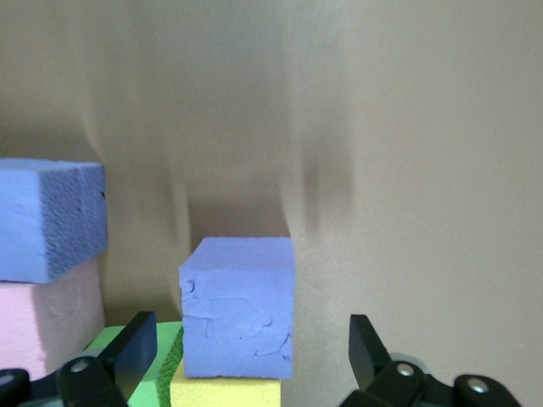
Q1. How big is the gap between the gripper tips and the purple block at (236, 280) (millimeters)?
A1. 29 millimeters.

